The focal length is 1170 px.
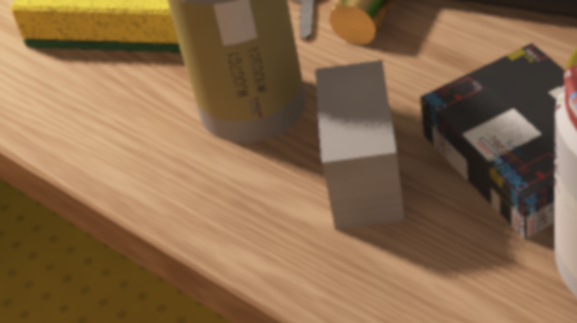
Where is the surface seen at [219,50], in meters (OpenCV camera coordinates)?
(-0.032, -0.052, 0.554)

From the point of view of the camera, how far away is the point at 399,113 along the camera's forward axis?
0.59m

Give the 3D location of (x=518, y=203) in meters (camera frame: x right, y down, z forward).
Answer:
(0.101, 0.019, 0.509)

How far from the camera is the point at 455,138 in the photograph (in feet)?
1.78

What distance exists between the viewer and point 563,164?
446 millimetres

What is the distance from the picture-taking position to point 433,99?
1.824ft

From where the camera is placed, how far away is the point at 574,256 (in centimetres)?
47.0

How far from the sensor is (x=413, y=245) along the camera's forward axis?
0.53m

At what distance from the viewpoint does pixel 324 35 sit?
648 mm

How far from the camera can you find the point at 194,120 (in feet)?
2.01

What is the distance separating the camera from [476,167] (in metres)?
0.54
